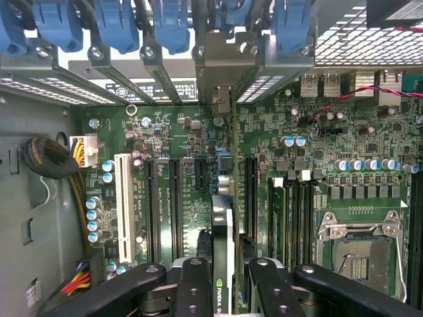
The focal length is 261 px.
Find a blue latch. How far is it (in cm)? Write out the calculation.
Location: (119, 26)
Edge pixels: (99, 29), (134, 20)
Size in pixels = sqrt((134 - 99)^2 + (29 - 20)^2) = 36 px
Actual size: about 1.2 cm
Distance = focal length * actual size / size in pixels = 261 * 1.2 / 36 = 8.7 cm
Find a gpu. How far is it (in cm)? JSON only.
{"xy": [225, 224], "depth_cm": 14.2}
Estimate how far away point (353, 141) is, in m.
0.216
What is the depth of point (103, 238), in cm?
21.4
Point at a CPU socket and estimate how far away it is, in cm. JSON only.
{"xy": [357, 244], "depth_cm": 22.2}
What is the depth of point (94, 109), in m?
0.207
